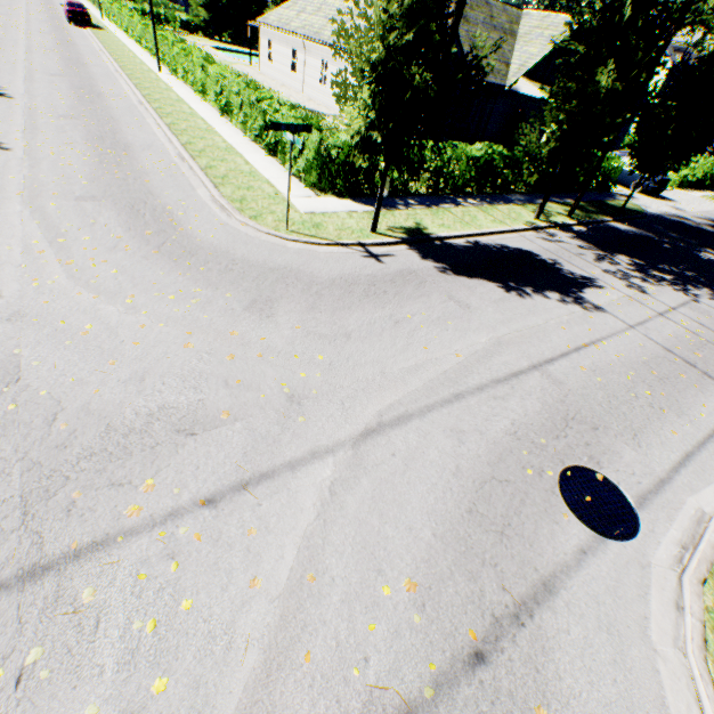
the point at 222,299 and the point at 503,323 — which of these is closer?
the point at 222,299

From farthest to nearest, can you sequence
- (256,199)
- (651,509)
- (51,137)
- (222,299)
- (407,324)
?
1. (51,137)
2. (256,199)
3. (407,324)
4. (222,299)
5. (651,509)

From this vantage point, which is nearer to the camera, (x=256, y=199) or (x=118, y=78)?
(x=256, y=199)

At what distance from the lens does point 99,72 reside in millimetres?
20965

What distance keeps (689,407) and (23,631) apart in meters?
10.5

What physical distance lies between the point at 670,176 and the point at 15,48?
144 feet

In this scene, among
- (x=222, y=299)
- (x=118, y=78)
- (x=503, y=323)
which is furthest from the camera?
(x=118, y=78)

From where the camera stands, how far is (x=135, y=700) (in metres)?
2.99

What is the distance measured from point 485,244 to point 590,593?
1015 cm

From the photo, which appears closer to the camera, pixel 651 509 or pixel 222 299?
pixel 651 509

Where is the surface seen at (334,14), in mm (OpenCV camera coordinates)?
(-1556, -24156, 25755)

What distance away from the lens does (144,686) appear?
10.0ft

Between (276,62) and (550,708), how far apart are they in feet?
133

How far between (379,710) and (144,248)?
878cm

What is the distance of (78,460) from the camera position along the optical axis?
14.3 ft

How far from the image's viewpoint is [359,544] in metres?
4.20

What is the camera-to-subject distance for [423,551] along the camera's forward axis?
427cm

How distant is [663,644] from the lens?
3976mm

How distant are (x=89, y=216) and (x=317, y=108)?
21.5 meters

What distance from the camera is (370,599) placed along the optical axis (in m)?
3.81

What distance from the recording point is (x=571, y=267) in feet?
38.7

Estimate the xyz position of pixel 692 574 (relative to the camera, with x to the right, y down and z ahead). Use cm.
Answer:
(423, 273, 456)

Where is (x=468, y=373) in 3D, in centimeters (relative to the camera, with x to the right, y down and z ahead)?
(209, 31, 684)
